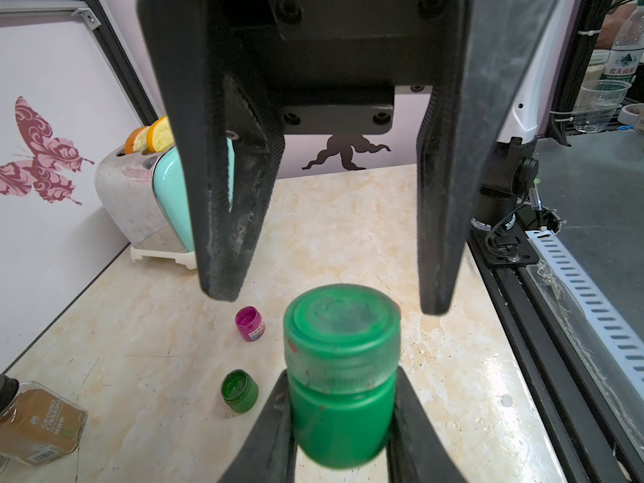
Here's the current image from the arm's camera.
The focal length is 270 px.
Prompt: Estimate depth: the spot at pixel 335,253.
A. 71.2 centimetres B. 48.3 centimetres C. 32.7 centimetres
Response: B.

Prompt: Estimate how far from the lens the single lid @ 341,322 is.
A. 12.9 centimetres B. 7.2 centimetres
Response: B.

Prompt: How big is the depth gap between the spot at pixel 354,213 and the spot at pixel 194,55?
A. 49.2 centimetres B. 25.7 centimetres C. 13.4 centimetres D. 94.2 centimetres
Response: A.

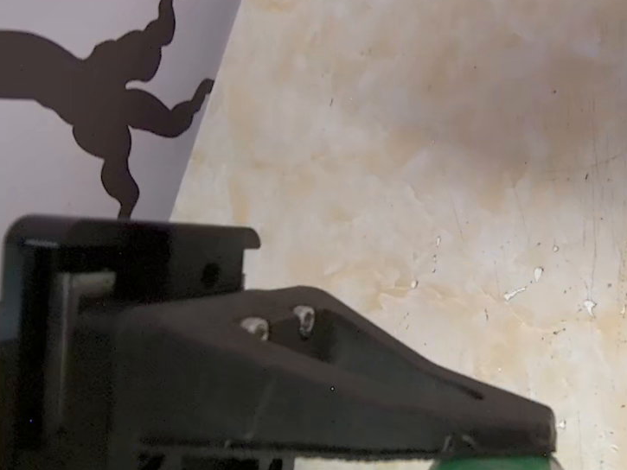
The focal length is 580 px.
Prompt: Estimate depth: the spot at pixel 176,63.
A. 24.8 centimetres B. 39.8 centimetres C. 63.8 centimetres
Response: C.

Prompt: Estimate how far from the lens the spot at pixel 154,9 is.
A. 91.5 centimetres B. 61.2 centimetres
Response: B.

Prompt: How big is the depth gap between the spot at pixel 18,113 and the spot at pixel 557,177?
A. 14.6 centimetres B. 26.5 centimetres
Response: B.

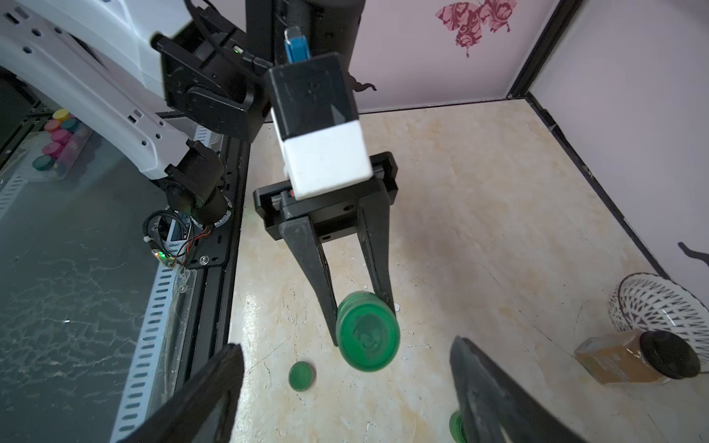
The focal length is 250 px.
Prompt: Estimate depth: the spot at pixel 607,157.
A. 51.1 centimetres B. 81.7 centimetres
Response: A.

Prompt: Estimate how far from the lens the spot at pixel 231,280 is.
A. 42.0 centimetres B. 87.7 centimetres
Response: A.

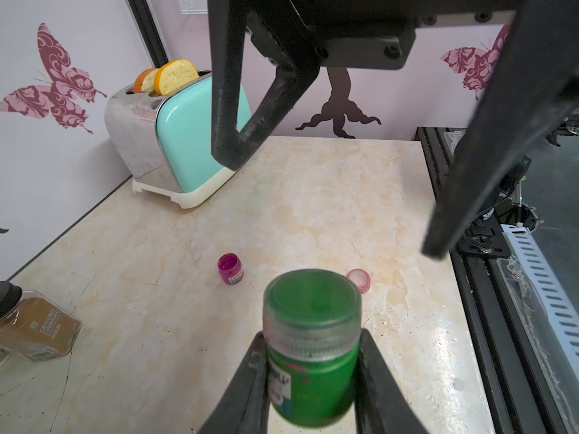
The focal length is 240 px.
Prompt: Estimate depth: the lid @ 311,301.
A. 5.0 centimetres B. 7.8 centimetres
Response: B.

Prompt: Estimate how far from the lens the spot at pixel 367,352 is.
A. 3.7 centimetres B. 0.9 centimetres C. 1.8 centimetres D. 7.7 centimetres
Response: D.

